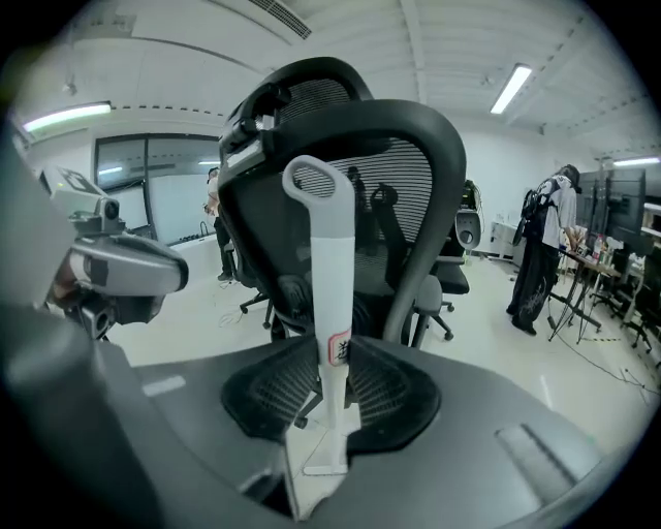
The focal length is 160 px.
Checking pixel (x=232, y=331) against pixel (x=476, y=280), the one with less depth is pixel (x=232, y=331).
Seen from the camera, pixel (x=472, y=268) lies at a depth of 2.0 m.
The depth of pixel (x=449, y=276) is 0.9 m.
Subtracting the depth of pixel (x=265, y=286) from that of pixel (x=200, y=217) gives 1.9 m.
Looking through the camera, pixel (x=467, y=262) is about 2.2 m away.
